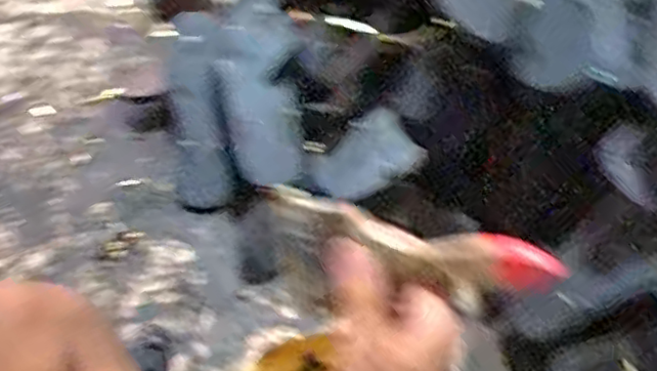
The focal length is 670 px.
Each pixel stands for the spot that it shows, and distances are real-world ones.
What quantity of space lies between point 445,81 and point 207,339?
379 mm

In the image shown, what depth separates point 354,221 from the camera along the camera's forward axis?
40.5 centimetres

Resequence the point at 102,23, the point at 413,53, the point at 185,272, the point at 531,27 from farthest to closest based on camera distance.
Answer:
1. the point at 102,23
2. the point at 185,272
3. the point at 413,53
4. the point at 531,27

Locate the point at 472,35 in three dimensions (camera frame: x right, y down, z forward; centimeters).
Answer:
(14.1, -14.7, 66.0)

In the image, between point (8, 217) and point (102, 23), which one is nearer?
point (8, 217)

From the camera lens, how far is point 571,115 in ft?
2.09

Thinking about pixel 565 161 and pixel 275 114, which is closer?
pixel 565 161

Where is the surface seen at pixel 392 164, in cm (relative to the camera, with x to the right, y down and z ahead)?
(7.0, -2.3, 73.3)

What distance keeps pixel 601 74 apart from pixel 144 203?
1.808ft

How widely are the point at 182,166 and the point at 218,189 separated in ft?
0.19

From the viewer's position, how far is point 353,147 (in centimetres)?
74.7

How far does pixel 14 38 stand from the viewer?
41.34 inches

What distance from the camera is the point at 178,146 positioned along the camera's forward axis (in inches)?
34.39

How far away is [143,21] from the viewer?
3.467 feet

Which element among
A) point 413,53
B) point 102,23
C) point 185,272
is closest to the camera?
point 413,53

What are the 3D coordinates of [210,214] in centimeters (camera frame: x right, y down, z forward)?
(-14.9, 3.7, 85.0)

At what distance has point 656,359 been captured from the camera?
0.66 metres

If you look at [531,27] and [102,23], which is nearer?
[531,27]

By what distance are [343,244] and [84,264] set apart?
0.50m

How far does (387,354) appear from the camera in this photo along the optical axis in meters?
0.37

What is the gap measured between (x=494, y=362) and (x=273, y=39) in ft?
1.48

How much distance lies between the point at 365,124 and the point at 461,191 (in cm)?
12.7

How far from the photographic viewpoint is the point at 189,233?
2.733 feet
